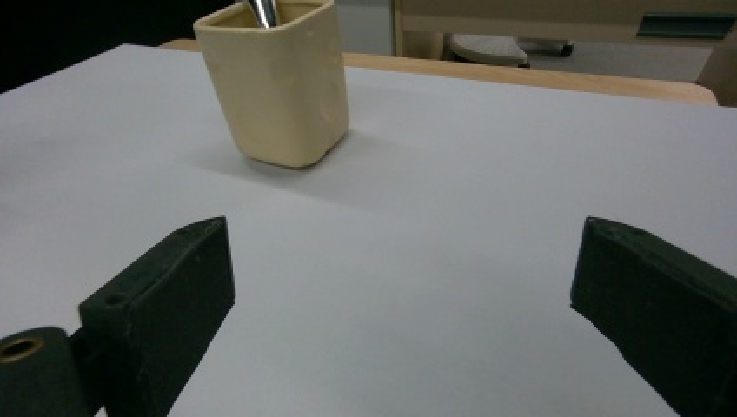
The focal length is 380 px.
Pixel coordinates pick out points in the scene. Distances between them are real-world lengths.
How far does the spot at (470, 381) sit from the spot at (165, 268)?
15.0 centimeters
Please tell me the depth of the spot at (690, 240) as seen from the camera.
21.7 centimeters
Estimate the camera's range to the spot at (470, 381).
16.9 centimeters
